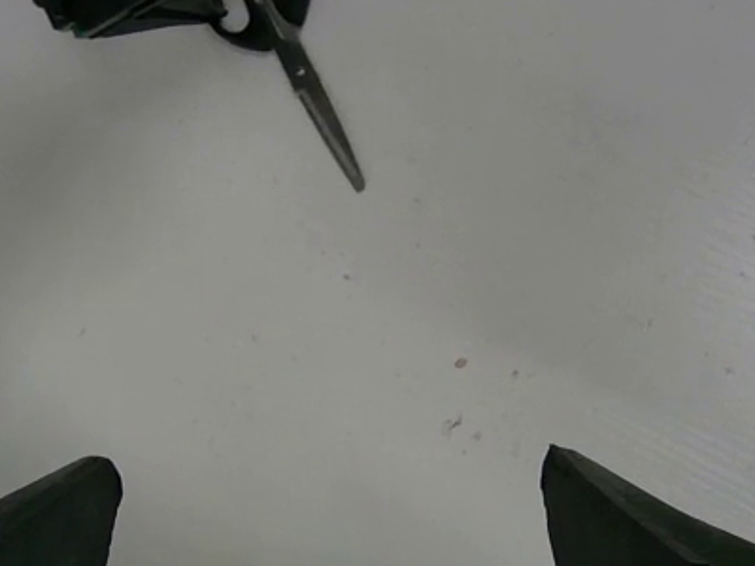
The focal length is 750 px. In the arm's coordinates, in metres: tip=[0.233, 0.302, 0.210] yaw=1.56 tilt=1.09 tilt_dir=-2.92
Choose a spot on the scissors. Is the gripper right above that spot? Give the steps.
Scissors: at (278, 10)
Where the gripper would land: (518, 484)
Gap right in the picture ≈ -0.108 m
Gap up in the picture ≈ 0.242 m
Picture right, in the arm's axes = (cos(yaw), sin(yaw)) = (cos(1.56), sin(1.56)) = (0.011, 1.000)
Picture up, in the arm's axes = (-sin(yaw), cos(yaw)) = (-1.000, 0.011)
Move = gap right × picture right + gap up × picture up = -0.108 × (0.011, 1.000) + 0.242 × (-1.000, 0.011) = (-0.243, -0.105) m
Target = tip + move = (0.233, 0.302) + (-0.243, -0.105) = (-0.010, 0.197) m
Length of the move = √((-0.243)² + (-0.105)²) = 0.265 m
Lined up (within 0.02 m)? 0.265 ≥ 0.02, so no
